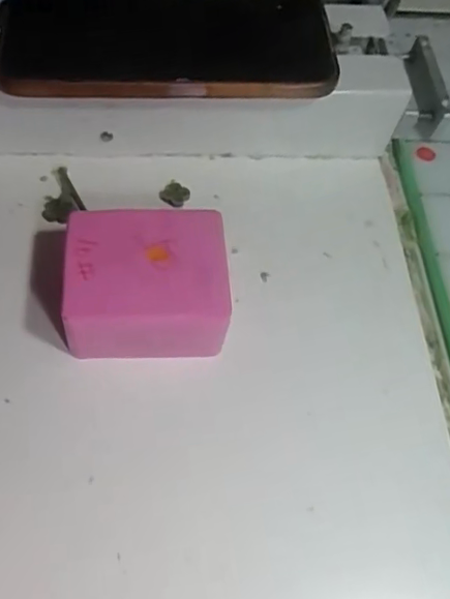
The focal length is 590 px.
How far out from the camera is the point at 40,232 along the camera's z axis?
0.29m

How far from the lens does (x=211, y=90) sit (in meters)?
0.28

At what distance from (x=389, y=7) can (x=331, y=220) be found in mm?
152

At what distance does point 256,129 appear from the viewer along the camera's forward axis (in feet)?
1.04

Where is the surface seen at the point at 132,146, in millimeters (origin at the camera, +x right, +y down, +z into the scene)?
(-50, -81, 313)

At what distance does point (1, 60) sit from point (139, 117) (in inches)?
2.76

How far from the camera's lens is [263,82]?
276 mm

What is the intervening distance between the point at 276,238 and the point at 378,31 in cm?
12.7

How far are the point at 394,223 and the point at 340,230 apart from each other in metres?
0.03

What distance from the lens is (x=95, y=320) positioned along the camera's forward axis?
230 millimetres

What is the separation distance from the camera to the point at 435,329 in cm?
29.2

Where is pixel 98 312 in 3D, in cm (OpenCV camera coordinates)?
(-5.1, 0.5, 22.9)

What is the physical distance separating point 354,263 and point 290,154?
0.241 ft

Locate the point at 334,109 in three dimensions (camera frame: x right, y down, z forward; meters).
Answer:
(0.053, -0.096, 0.308)

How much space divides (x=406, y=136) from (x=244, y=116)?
9.3cm

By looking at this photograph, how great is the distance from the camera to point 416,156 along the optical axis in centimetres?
33.6

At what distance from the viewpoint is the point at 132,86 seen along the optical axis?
0.882ft

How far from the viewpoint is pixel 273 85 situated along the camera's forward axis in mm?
277
